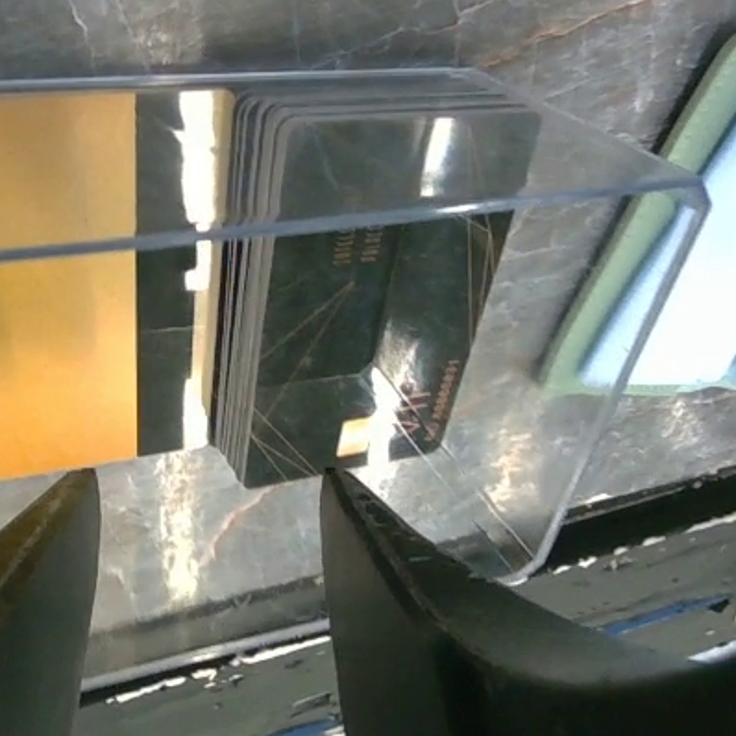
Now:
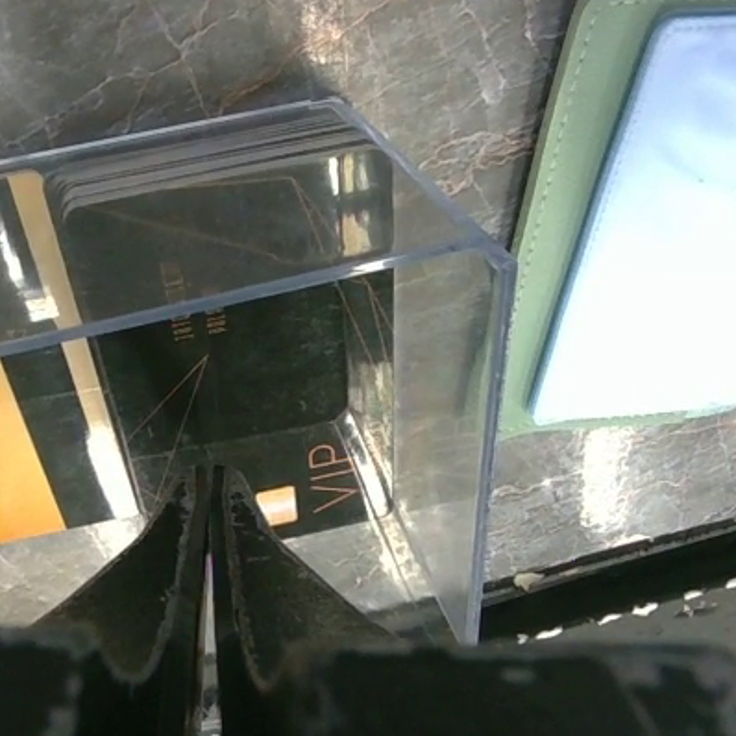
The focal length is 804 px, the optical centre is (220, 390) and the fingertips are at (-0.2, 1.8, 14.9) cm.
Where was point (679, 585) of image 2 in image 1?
[612, 542]
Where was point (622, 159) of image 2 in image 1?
[718, 172]
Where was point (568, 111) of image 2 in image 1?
[694, 127]
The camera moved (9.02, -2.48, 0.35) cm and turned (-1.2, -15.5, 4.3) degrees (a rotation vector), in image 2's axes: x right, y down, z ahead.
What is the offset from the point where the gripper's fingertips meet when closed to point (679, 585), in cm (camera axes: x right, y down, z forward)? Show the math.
Same point in image 1: (612, 542)
Lens distortion: small
Corrected for the turn = (612, 542) rotated by (1.2, 15.5, -4.3) degrees = (941, 508)
Disparity in x = 941 - 679 = 262 px
Pixels from centre = 941 - 220 = 721 px
Depth = (focal length * move right - pixels from centre * move ahead) / disparity = (804 * 9.02 - 721 * 0.35) / 262 = (7252.08 - 252.35) / 262 = 6999.73 / 262 = 26.7 cm
Right of the camera ~ 15.4 cm
Down from the camera ~ 6.5 cm
Offset = (right, down, depth) - fingertips = (15.4, 6.5, 26.7) - (-0.2, 1.8, 14.9) = (15.6, 4.7, 11.8) cm
Between the fingers? no
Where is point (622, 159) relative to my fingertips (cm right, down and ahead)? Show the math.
Same point in image 1: (718, 172)
Lens distortion: small
Corrected for the turn = (718, 172) rotated by (1.2, 15.5, -4.3) degrees = (1070, 41)
Disparity in x = 1070 - 622 = 448 px
Pixels from centre = 1070 - 220 = 850 px
Depth = (focal length * move right - pixels from centre * move ahead) / disparity = (804 * 9.02 - 850 * 0.35) / 448 = (7252.08 - 297.5) / 448 = 6954.58 / 448 = 15.5 cm
Right of the camera = (x - centre x) * depth / focal length = (622 - 220) * 15.5 / 804 = 7.8 cm
Down from the camera = (y - centre y) * depth / focal length = (159 - 390) * 15.5 / 804 = -4.5 cm
Offset = (right, down, depth) - fingertips = (7.8, -4.5, 15.5) - (-0.2, 1.8, 14.9) = (8.0, -6.3, 0.6) cm
Between the fingers? no
